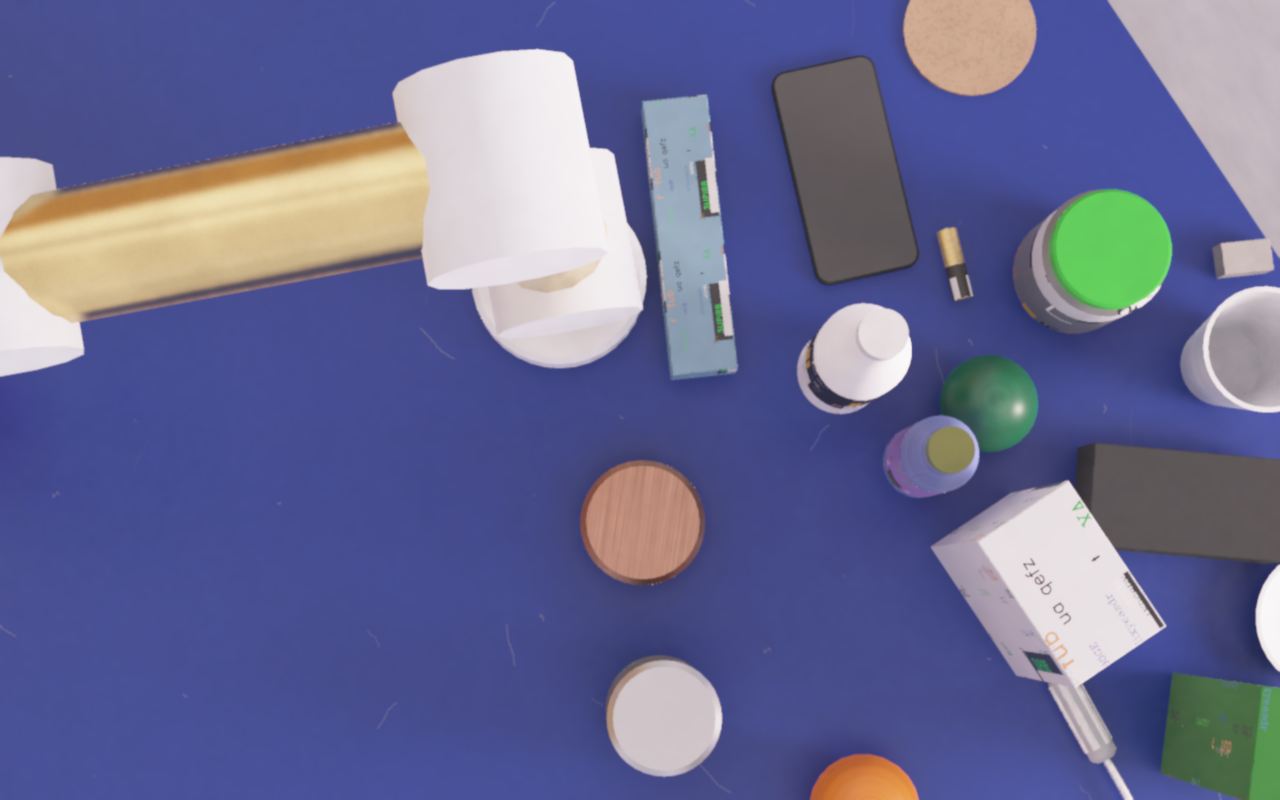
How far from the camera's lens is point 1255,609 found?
1.532m

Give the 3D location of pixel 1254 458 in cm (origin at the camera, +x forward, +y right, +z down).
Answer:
(148.6, 41.6, 4.0)

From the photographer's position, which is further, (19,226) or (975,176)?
(975,176)

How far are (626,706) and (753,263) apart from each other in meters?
0.335

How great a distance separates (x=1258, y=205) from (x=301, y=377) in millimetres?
1144

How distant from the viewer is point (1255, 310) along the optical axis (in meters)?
1.493

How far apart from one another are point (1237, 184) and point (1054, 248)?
3.026 ft

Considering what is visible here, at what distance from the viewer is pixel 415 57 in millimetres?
1552

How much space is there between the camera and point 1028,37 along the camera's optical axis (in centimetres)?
155.9

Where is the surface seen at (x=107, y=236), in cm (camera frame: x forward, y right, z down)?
(110.2, -26.7, -8.2)

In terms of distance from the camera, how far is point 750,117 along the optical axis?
1.553 m

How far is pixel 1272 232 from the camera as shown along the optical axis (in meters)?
2.259

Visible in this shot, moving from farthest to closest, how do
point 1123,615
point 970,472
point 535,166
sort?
point 970,472 → point 1123,615 → point 535,166

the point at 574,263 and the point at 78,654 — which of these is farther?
the point at 78,654

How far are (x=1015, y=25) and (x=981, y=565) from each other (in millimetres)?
413

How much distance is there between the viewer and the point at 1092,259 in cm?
142.4

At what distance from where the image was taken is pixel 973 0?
156.0 cm
